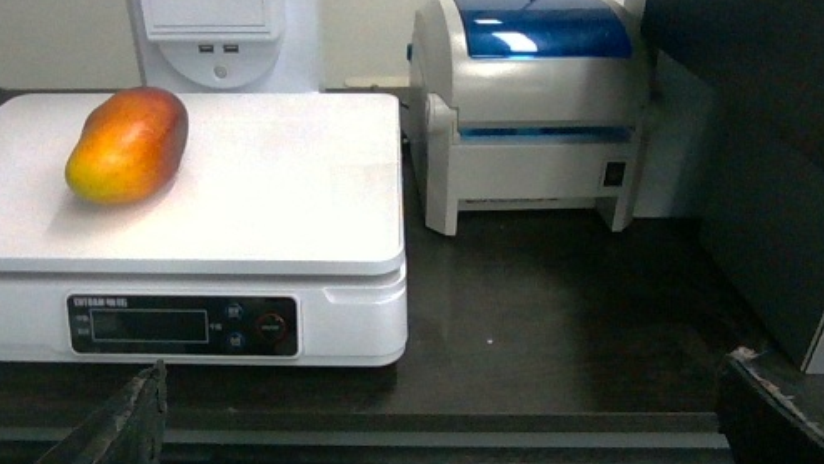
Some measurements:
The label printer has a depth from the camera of 51 cm.
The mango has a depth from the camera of 40 cm.
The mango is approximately 6 cm in width.
